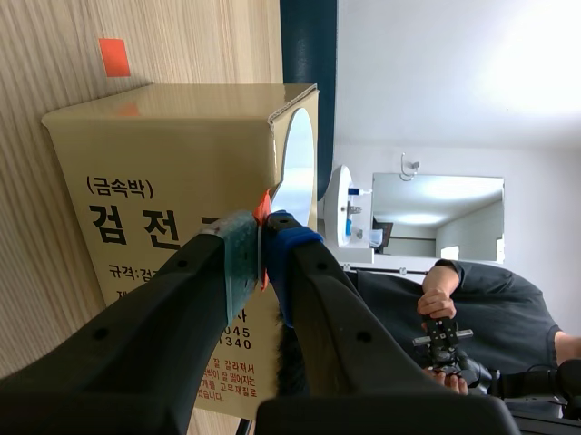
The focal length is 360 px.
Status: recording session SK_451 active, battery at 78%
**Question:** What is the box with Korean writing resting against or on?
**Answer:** It is on a light wood-grain surface.

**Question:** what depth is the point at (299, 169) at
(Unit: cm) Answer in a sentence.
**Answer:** From where the picture was taken, the point at (299, 169) is about 17.7 centimetres away.

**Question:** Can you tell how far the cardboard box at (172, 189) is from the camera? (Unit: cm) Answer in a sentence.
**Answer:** The cardboard box at (172, 189) has a depth from the camera of 15.0 centimetres.

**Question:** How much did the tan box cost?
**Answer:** The photo can't tell me that.

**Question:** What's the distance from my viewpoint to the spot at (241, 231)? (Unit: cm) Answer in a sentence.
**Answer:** In this image, the depth of the spot at (241, 231) is roughly 10.2 centimetres.

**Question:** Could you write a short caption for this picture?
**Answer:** A black gripper reaches toward a tan box with Korean lettering while a person in dark clothes holds a device nearby.

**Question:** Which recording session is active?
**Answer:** SK_451

